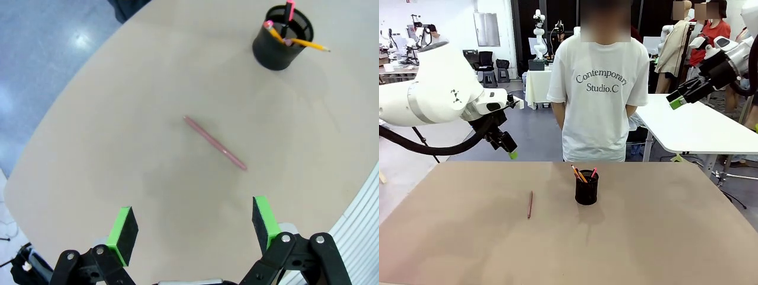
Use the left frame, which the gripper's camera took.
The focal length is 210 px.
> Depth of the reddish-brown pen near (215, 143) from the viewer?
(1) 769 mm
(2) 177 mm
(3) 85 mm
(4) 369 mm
4
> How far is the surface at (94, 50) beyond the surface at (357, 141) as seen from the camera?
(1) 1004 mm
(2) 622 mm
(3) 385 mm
1
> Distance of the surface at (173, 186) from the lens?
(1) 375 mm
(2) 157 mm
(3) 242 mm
1
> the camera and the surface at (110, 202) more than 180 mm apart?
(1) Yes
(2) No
1
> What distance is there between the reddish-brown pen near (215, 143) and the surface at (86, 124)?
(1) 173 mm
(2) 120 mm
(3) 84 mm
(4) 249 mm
4
